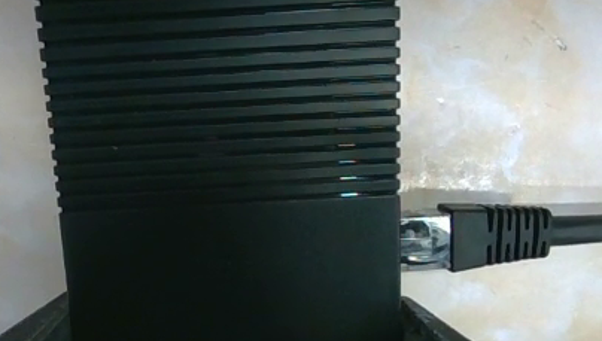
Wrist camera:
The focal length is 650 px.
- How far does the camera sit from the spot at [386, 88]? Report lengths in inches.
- The spot at [386, 88] lies at roughly 4.7 in from the camera.
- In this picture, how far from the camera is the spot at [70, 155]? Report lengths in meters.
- The depth of the spot at [70, 155] is 0.115 m.
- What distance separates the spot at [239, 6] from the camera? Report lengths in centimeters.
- The spot at [239, 6] lies at roughly 11.5 cm from the camera.
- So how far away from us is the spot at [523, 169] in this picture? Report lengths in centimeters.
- The spot at [523, 169] has a depth from the camera of 15.1 cm.
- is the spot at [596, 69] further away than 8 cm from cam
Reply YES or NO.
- YES
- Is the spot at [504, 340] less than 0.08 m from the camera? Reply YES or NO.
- NO
